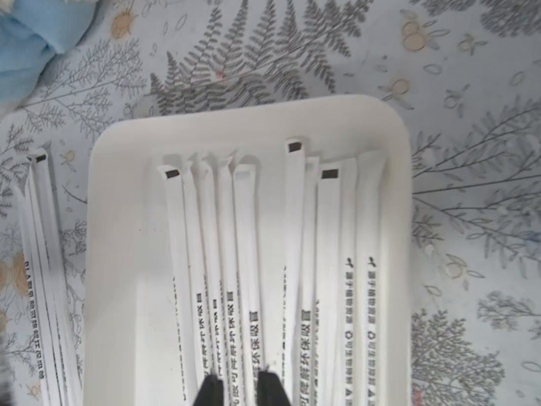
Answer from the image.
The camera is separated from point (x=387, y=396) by 18.2 centimetres.
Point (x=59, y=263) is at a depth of 25.7 centimetres.
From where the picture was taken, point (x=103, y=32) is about 25.7 centimetres away.
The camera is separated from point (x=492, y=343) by 17.8 centimetres.
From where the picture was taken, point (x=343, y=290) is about 19.2 centimetres away.
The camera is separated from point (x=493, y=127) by 18.2 centimetres.
